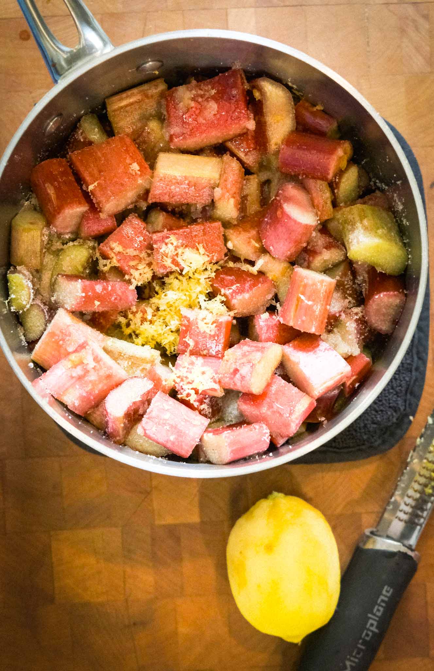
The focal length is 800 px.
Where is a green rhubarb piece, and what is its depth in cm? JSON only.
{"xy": [373, 238], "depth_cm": 40.7}
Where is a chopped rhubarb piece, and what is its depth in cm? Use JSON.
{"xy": [83, 378], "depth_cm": 40.5}
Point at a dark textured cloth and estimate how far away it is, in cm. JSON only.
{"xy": [392, 394], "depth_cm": 46.4}
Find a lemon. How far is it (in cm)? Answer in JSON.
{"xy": [284, 567], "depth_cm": 44.3}
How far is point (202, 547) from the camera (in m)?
0.482
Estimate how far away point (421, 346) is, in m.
0.466
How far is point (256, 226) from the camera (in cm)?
42.5
